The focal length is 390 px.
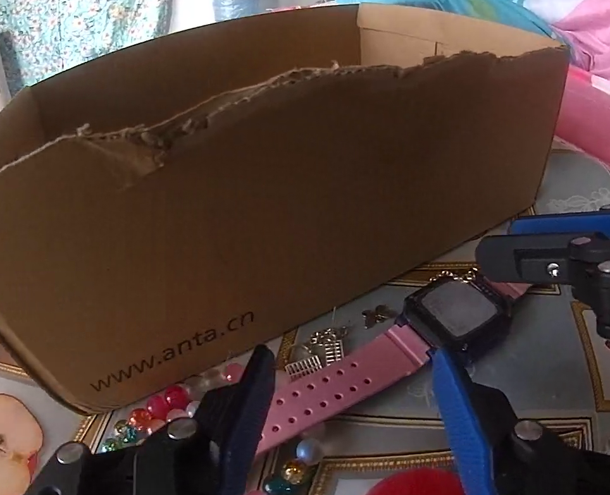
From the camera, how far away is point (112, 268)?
0.363 feet

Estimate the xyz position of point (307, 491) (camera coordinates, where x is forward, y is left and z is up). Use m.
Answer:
(0.117, 0.001, -0.084)

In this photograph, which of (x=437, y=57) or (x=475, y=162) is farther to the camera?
(x=475, y=162)

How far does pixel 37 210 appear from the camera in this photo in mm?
88

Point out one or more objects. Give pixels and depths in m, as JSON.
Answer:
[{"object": "fruit-printed table", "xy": [569, 360], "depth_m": 0.142}, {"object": "open cardboard box", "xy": [254, 216], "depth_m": 0.127}]

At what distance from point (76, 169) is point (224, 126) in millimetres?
42

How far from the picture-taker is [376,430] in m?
0.13

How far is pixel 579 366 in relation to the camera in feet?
0.45

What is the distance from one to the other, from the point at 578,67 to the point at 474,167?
49.3 centimetres

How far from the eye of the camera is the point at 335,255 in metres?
0.16

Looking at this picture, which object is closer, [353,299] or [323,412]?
[323,412]

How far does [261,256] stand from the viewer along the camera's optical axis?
0.454ft

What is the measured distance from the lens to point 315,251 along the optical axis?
151mm

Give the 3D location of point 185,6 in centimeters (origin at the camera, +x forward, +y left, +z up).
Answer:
(172.2, 67.1, 127.5)

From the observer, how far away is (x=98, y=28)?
156.8 cm

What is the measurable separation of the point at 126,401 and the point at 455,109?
0.599 ft

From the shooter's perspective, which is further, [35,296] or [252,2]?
[252,2]

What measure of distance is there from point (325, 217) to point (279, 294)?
0.04 meters
